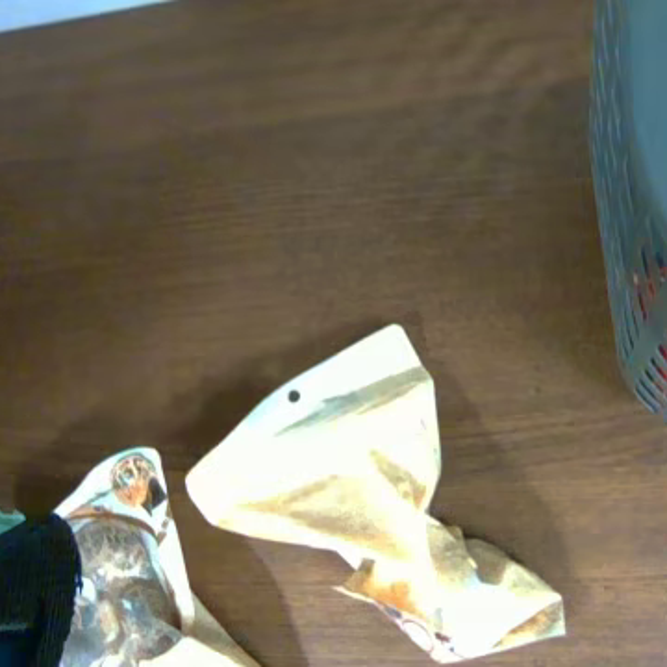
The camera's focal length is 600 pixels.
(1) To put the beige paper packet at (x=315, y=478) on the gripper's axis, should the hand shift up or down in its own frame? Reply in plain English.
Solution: It's down in the gripper's frame.
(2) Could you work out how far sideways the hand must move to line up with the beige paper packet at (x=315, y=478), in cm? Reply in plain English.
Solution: 4.7 centimeters left, roughly.
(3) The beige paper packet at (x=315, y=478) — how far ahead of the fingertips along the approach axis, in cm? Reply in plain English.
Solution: I'd say 19.7 centimeters.
